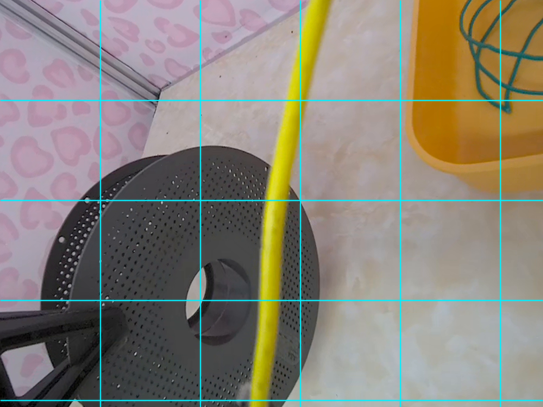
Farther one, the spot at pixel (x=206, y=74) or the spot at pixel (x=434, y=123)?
the spot at pixel (x=206, y=74)
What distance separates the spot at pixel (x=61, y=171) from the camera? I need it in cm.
about 74.3 cm
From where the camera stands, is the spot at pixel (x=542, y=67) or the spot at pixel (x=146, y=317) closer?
the spot at pixel (x=146, y=317)
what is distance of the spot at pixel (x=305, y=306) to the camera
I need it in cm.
about 32.1 cm
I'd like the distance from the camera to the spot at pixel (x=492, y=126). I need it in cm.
about 32.0 cm
